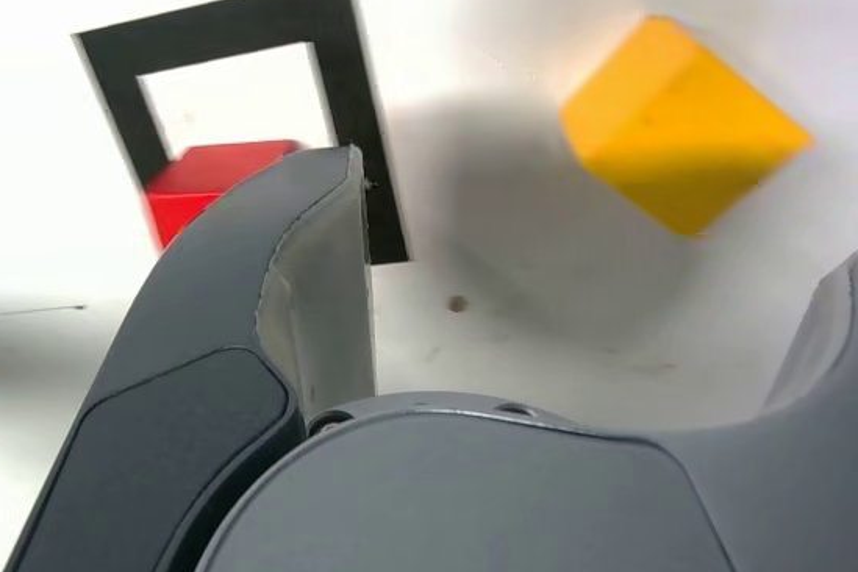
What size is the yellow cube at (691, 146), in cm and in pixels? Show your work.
Real span: about 5.2 cm
Endpoints: (600, 69), (745, 191)
Apparent span = sqrt((745 - 600)^2 + (191 - 69)^2) = 189 px
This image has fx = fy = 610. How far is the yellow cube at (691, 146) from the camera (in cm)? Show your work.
Distance = focal length * real span / apparent span = 610 * 5.2 / 189 = 16.8 cm
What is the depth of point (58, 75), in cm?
21.5
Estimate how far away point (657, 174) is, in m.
0.160
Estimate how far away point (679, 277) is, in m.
0.221
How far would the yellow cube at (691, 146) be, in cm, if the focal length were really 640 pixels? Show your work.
Distance = focal length * real span / apparent span = 640 * 5.2 / 189 = 17.6 cm
